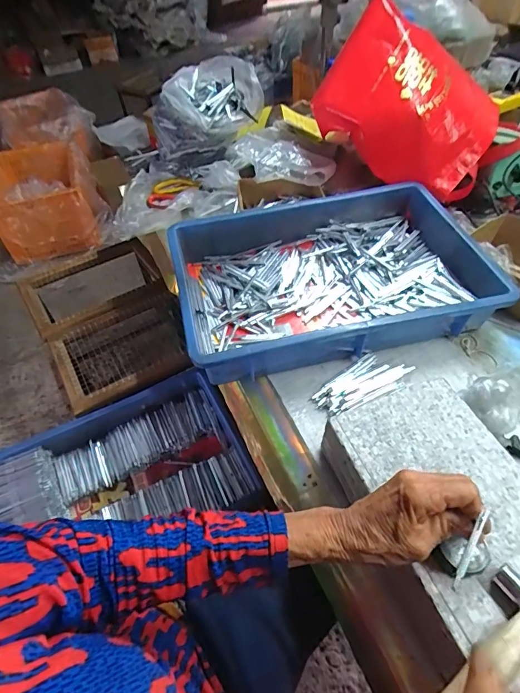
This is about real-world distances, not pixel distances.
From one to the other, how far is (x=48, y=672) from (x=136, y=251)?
3.504 ft

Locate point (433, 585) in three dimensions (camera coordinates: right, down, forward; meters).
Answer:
(0.137, 0.189, 0.318)

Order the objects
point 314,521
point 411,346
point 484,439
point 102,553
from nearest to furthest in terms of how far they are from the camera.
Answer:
point 102,553
point 314,521
point 484,439
point 411,346

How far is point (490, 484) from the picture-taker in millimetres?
368

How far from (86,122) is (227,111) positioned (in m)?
1.694

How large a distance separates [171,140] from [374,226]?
0.517 metres

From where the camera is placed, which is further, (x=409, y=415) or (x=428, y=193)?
(x=428, y=193)

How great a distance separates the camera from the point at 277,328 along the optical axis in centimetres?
59.7

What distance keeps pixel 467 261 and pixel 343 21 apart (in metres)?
1.277

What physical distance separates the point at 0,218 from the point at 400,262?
5.533 feet

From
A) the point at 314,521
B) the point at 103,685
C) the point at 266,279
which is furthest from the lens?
the point at 266,279

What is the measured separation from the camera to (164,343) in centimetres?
131.9

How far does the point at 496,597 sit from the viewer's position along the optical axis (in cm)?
31.1

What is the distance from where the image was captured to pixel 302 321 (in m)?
0.604

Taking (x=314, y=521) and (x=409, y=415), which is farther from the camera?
(x=409, y=415)

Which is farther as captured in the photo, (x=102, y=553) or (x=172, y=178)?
(x=172, y=178)

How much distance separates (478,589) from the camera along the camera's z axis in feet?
1.032

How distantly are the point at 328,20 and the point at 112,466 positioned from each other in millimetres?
1557

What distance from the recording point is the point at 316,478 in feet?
1.501

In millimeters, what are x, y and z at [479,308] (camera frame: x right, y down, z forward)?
(285, -49, 524)

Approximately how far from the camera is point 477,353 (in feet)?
1.859

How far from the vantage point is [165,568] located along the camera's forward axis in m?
0.295

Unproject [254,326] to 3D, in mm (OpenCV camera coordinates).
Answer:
(-8, -29, 591)
